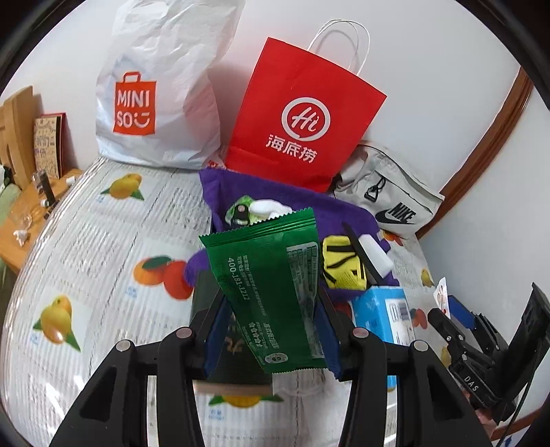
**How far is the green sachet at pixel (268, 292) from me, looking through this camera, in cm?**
10.1 centimetres.

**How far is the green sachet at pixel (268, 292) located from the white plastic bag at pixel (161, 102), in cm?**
28.3 centimetres.

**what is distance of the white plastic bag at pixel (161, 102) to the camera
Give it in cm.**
21.6 centimetres.

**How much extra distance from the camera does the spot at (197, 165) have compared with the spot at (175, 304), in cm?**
12.5 centimetres.

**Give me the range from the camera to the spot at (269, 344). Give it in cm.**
12.0 centimetres.

